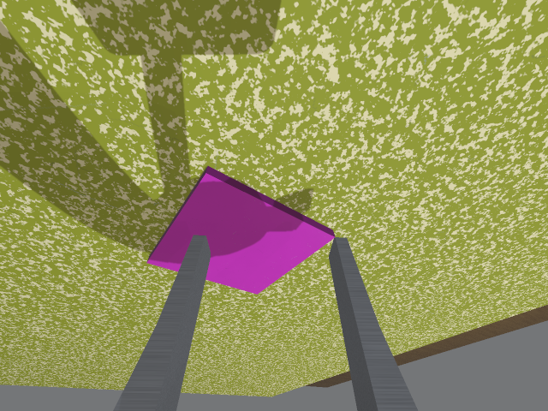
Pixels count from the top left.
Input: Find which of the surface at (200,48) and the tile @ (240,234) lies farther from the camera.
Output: the tile @ (240,234)
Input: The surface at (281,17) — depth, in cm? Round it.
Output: about 9cm
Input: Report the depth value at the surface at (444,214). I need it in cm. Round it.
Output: about 17cm
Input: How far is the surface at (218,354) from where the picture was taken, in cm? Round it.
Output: about 36cm
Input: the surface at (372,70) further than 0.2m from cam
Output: nope
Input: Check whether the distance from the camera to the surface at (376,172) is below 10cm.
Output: nope
